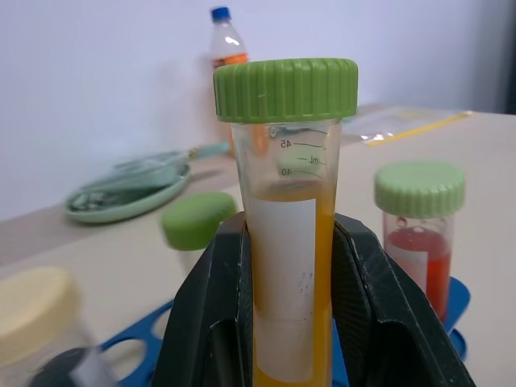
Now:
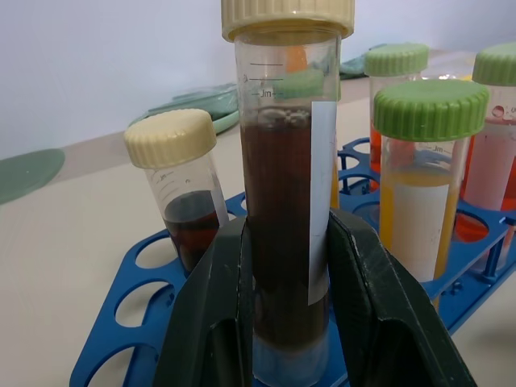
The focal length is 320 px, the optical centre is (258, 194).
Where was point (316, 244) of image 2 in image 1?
moved
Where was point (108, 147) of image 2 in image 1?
[41, 227]
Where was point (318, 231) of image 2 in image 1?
moved
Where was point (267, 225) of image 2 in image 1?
moved
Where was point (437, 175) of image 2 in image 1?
moved
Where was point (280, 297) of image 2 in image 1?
out of view
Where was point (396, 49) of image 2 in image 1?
hidden
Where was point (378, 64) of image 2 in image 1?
hidden
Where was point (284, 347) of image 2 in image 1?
moved
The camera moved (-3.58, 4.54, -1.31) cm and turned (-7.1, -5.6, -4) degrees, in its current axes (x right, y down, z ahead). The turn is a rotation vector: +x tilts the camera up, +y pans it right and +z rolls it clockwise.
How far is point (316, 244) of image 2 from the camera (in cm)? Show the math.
Match in image 1: it moved, so can't triangulate
Depth ≈ 8.5 cm
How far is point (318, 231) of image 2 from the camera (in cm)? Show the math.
Match in image 1: it moved, so can't triangulate
Depth ≈ 8.4 cm
